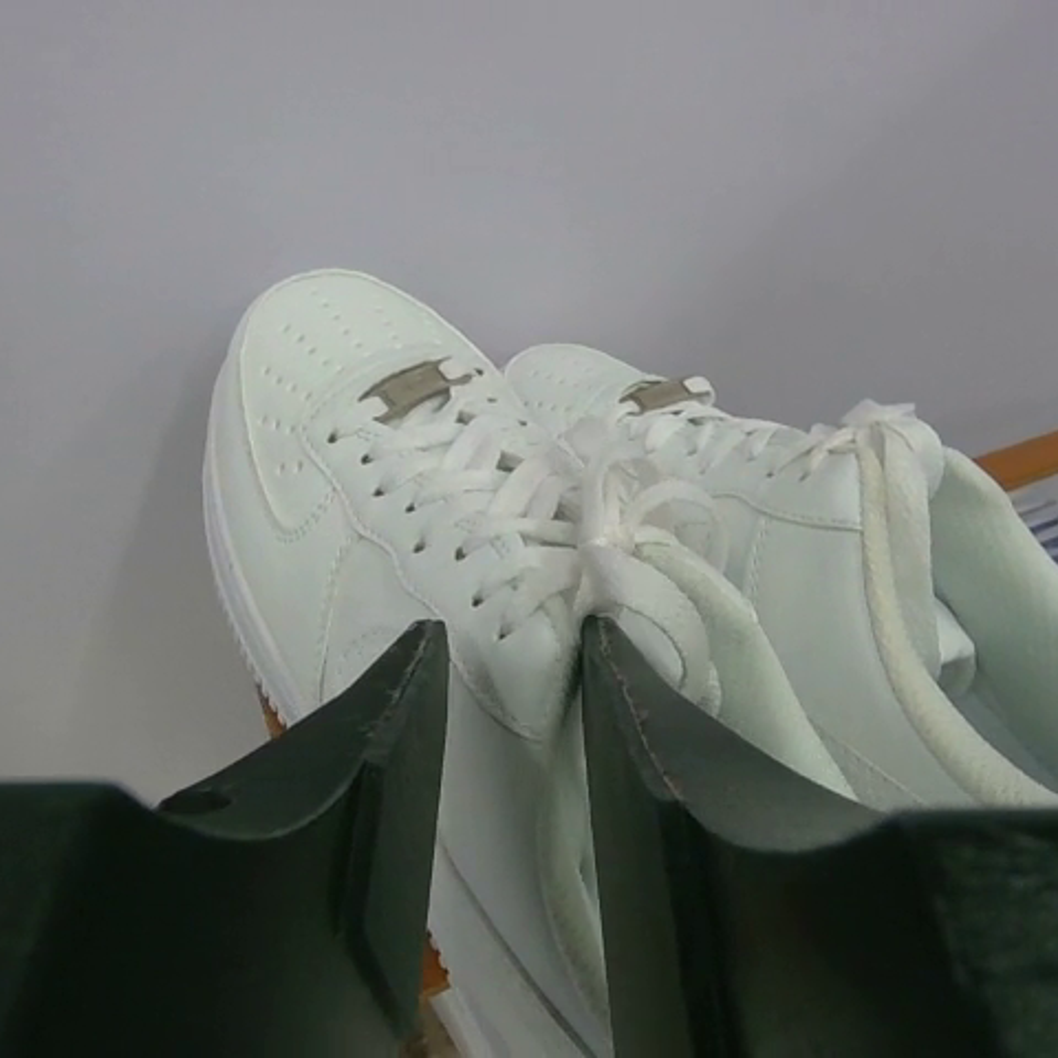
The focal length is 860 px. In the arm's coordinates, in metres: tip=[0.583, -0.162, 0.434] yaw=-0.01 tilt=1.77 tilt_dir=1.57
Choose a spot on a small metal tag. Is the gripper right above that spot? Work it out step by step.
Small metal tag: at (417, 384)
Where the gripper would land: (510, 641)
Gap right in the image ~ -0.025 m
Gap up in the image ~ 0.097 m
Image right, in the arm's axes = (cos(yaw), sin(yaw)) = (cos(-0.01), sin(-0.01)) = (1.000, -0.010)
Image up, in the arm's axes = (-sin(yaw), cos(yaw)) = (0.010, 1.000)
Move = gap right * image right + gap up * image up = -0.025 * (1.000, -0.010) + 0.097 * (0.010, 1.000) = (-0.024, 0.097) m
Goal = tip + move = (0.583, -0.162) + (-0.024, 0.097) = (0.559, -0.065) m
Distance to move = sqrt((-0.024)**2 + 0.097**2) = 0.100 m
Lined up (within 0.02 m)? 0.100 >= 0.02, so no
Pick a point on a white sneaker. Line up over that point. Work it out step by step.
White sneaker: at (957, 673)
Where the gripper would land: (510, 641)
Gap right in the image ~ 0.112 m
Gap up in the image ~ 0.040 m (as if seen from straight overhead; perspective puts the point's pixel below the landing spot)
Image right, in the arm's axes = (cos(yaw), sin(yaw)) = (cos(-0.01), sin(-0.01)) = (1.000, -0.010)
Image up, in the arm's axes = (-sin(yaw), cos(yaw)) = (0.010, 1.000)
Move = gap right * image right + gap up * image up = 0.112 * (1.000, -0.010) + 0.040 * (0.010, 1.000) = (0.112, 0.039) m
Goal = tip + move = (0.583, -0.162) + (0.112, 0.039) = (0.695, -0.123) m
Distance to move = sqrt(0.112**2 + 0.039**2) = 0.119 m
Lined up already (within 0.02 m)? 0.119 >= 0.02, so no
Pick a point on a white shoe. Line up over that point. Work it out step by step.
White shoe: at (384, 483)
Where the gripper would land: (510, 641)
Gap right in the image ~ -0.030 m
Gap up in the image ~ 0.059 m
Image right, in the arm's axes = (cos(yaw), sin(yaw)) = (cos(-0.01), sin(-0.01)) = (1.000, -0.010)
Image up, in the arm's axes = (-sin(yaw), cos(yaw)) = (0.010, 1.000)
Move = gap right * image right + gap up * image up = -0.030 * (1.000, -0.010) + 0.059 * (0.010, 1.000) = (-0.029, 0.059) m
Goal = tip + move = (0.583, -0.162) + (-0.029, 0.059) = (0.554, -0.103) m
Distance to move = sqrt((-0.029)**2 + 0.059**2) = 0.066 m
Lined up already (within 0.02 m)? 0.066 >= 0.02, so no
